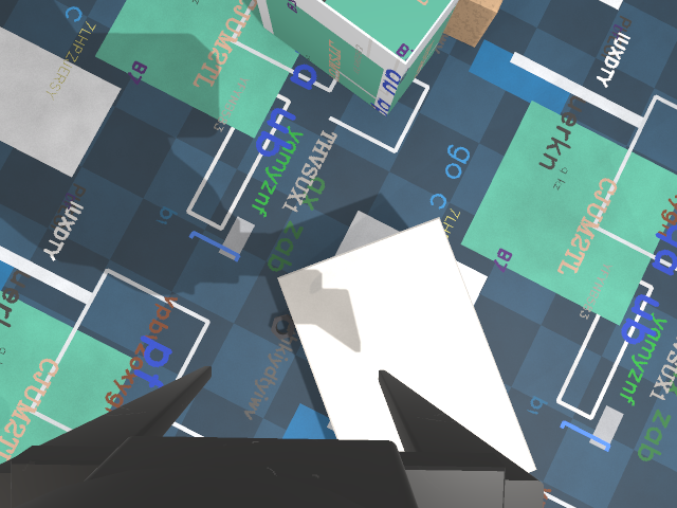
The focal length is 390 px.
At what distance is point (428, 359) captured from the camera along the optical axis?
0.582ft

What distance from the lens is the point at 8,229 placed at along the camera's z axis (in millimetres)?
236

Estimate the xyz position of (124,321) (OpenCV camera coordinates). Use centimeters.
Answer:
(-12.9, 4.0, 23.5)

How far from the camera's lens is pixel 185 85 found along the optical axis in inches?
9.54

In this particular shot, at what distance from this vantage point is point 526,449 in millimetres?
177

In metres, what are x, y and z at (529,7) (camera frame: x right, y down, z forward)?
(0.122, -0.157, 0.250)

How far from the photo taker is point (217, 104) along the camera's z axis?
242 millimetres

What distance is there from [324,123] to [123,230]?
13.9cm

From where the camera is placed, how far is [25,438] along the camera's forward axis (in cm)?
23.1

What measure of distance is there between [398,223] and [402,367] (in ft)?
0.314

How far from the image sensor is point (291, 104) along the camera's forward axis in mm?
243

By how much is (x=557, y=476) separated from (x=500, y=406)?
10.7 cm

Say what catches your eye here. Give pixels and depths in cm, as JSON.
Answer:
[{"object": "box", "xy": [402, 333], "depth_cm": 17.8}, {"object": "nut", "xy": [277, 331], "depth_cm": 23.2}]

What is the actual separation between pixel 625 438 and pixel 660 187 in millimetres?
157

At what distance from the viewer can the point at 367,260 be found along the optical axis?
0.586 feet
